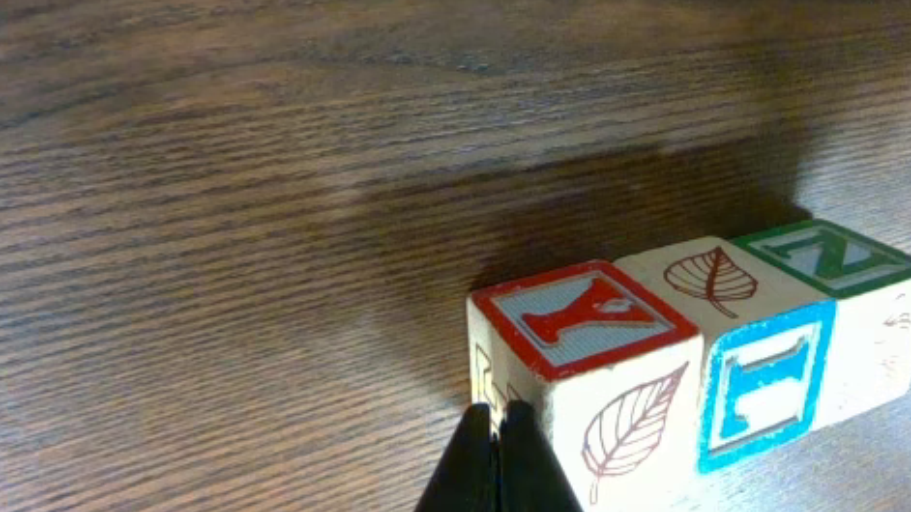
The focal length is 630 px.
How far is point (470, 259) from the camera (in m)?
0.113
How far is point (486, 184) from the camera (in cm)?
10.9
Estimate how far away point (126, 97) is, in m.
0.083
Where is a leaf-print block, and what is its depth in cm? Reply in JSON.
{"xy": [583, 346], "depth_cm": 9.5}
